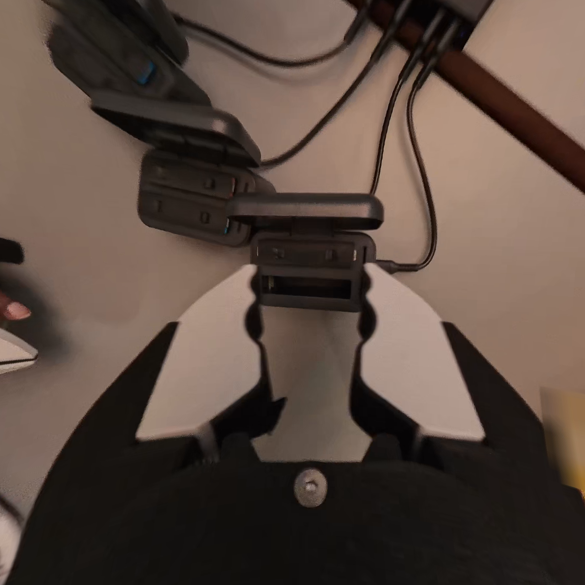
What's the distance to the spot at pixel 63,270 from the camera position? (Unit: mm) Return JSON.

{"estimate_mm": 270}

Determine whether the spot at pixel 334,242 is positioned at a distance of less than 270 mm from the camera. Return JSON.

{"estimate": true}

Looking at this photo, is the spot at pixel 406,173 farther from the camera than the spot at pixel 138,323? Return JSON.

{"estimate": false}

